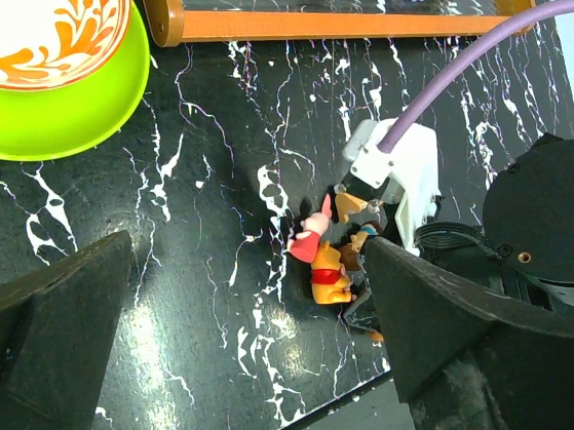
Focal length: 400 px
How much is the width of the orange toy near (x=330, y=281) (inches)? 1.1 inches or so.
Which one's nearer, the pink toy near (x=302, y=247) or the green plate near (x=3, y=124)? I'd say the green plate.
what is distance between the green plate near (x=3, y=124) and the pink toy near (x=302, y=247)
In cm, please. Around 21.7 centimeters.
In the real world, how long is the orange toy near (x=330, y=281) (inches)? Roughly 1.8 inches.
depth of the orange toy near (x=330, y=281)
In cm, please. It's about 31.4 centimeters away.
